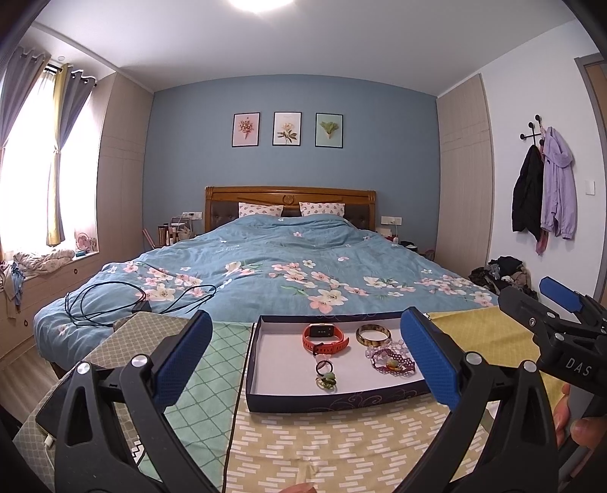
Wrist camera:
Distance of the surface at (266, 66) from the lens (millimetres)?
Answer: The surface at (266, 66) sits about 1963 millimetres away.
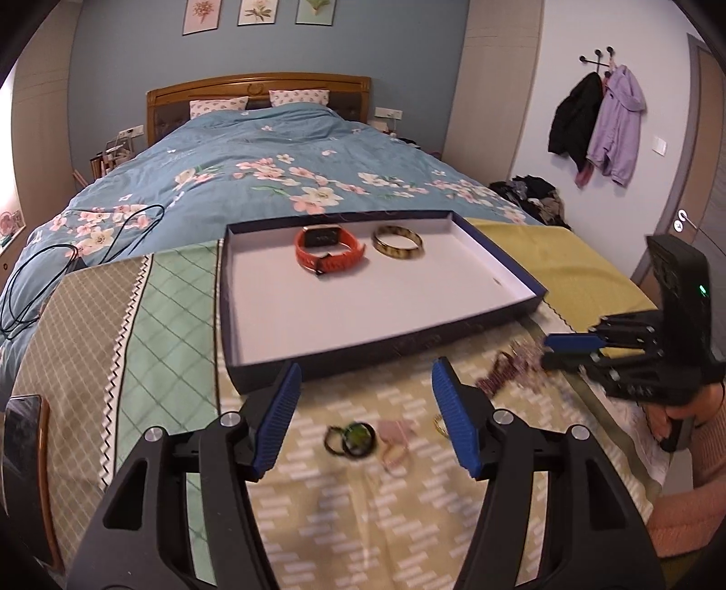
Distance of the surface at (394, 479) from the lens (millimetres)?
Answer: The surface at (394, 479) sits about 134 millimetres away.
